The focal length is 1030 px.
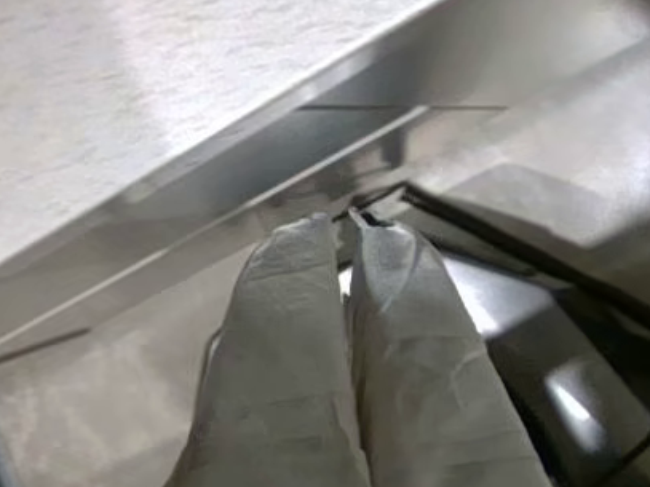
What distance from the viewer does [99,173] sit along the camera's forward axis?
0.43 metres

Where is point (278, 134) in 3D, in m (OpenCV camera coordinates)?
(-0.022, -0.045, 0.441)

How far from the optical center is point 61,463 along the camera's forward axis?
1.42m

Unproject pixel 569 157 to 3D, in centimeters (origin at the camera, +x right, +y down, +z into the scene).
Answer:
(25.0, -8.7, 110.9)

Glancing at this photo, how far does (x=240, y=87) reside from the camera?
40.7cm

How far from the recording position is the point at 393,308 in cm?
10.5

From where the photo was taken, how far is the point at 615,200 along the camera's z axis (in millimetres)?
1106

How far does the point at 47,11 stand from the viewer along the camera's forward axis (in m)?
0.43

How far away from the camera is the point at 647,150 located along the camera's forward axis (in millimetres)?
1088

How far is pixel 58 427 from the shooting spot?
4.616 ft

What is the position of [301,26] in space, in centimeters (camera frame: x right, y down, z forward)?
(-1.1, -8.1, 39.8)

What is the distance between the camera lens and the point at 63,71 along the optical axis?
0.43 m
